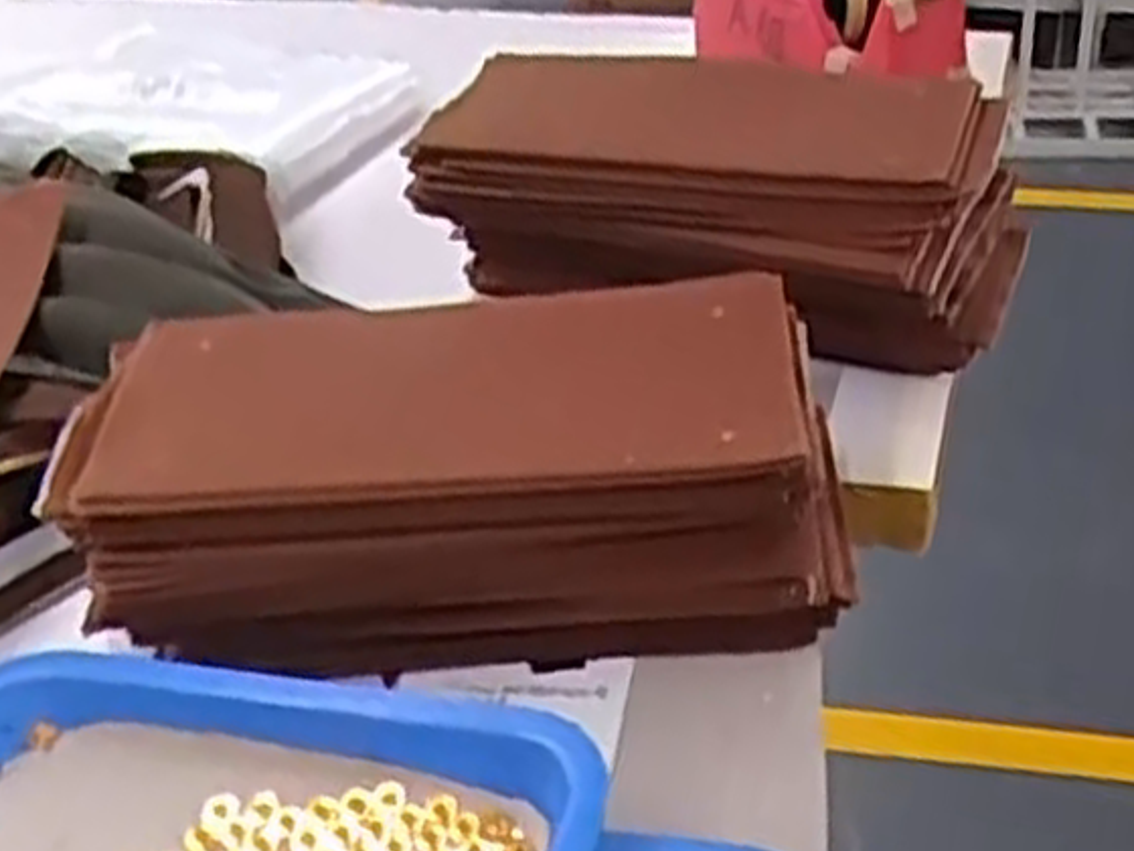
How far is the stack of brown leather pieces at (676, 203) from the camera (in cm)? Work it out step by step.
Endpoints: (408, 183), (1028, 235)
True span ≈ 30.7 cm
Span in pixels = √((1028 − 408)² + (235 − 183)²) = 622 px
Focal length ≈ 1500 px
Distance = focal length × true span ÷ span in pixels = 1500 × 30.7 ÷ 622 = 74.0 cm
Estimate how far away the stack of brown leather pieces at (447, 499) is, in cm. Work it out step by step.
Endpoints: (41, 514), (833, 447)
True span ≈ 30.9 cm
Span in pixels = √((833 − 41)² + (514 − 447)²) = 795 px
Distance = focal length × true span ÷ span in pixels = 1500 × 30.9 ÷ 795 = 58.3 cm
